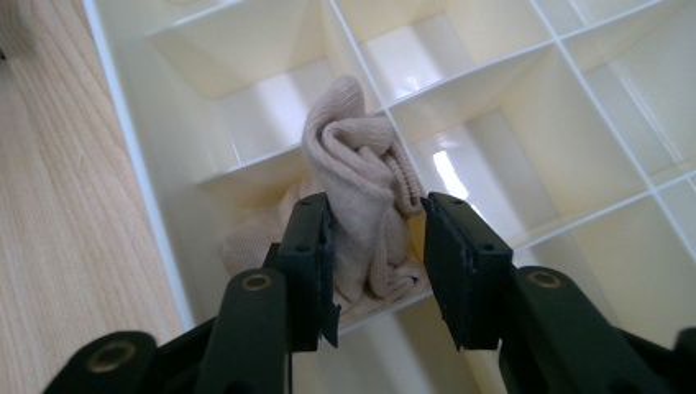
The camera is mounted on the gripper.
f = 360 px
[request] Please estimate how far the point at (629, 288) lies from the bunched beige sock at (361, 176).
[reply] 12 centimetres
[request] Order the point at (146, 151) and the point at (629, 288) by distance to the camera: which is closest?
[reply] The point at (146, 151)
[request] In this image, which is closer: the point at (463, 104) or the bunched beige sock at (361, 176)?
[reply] The bunched beige sock at (361, 176)
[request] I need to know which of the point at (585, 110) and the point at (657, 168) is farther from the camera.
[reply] The point at (657, 168)
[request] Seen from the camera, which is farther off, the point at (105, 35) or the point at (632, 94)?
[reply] The point at (632, 94)
